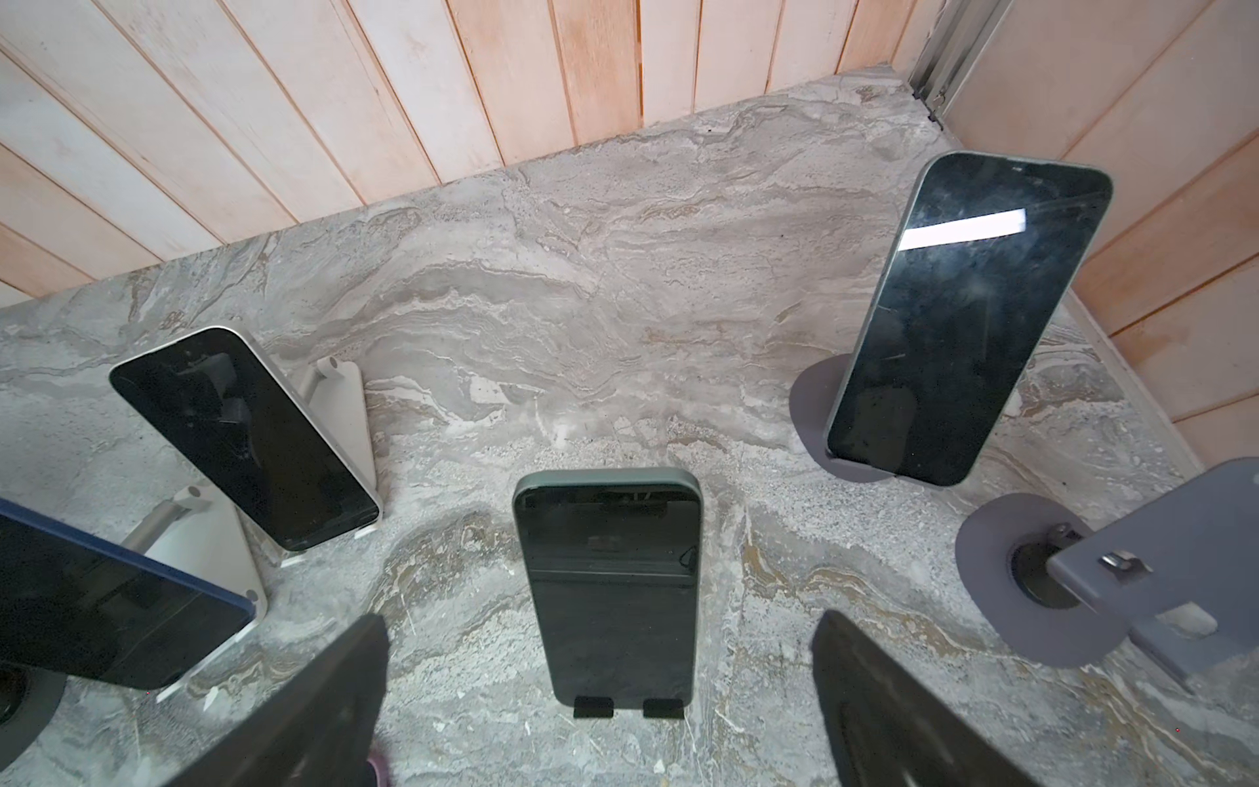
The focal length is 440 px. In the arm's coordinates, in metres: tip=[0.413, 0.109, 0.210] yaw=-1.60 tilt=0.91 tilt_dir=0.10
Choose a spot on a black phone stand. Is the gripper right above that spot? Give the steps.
Black phone stand: at (592, 709)
Where the gripper would land: (632, 618)
Gap right in the image ≈ -0.027 m
Gap up in the image ≈ -0.042 m
Image right, in the arm's axes = (cos(yaw), sin(yaw)) = (cos(-1.60), sin(-1.60)) = (-0.029, -1.000)
Image up, in the arm's axes = (-sin(yaw), cos(yaw)) = (1.000, -0.029)
Move = gap right × image right + gap up × image up = -0.027 × (-0.029, -1.000) + (-0.042) × (1.000, -0.029) = (-0.041, 0.028) m
Target = tip + move = (0.413, 0.109) + (-0.041, 0.028) = (0.372, 0.137) m
Distance to move = √((-0.041)² + 0.028²) = 0.050 m
Lined up (within 0.02 m)? 0.050 ≥ 0.02, so no
